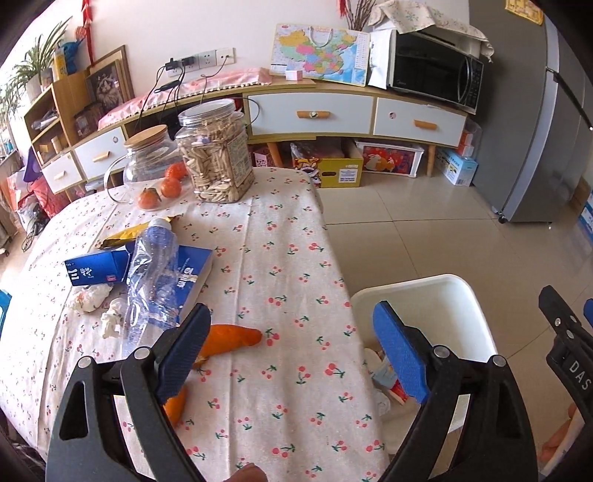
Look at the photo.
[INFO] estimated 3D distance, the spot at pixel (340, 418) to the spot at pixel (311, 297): 13.1cm
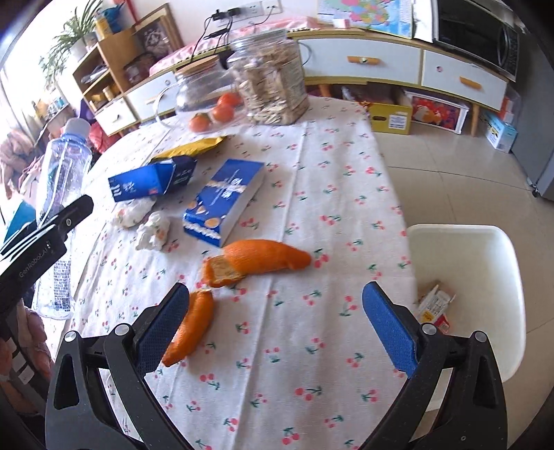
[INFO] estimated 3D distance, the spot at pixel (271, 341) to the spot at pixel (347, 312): 6.3cm
